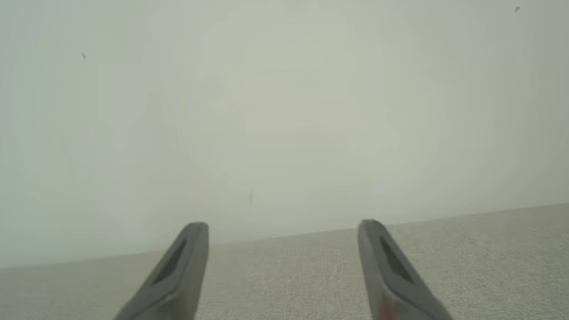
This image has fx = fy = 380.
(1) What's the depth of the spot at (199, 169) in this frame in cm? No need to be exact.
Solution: about 59 cm
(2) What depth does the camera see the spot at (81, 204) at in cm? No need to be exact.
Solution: about 63 cm
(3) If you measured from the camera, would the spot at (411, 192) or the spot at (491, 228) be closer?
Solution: the spot at (491, 228)
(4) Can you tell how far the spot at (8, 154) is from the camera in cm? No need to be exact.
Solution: about 62 cm
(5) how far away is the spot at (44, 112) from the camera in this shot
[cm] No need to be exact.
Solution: about 59 cm
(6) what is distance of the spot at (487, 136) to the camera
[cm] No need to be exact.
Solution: about 52 cm
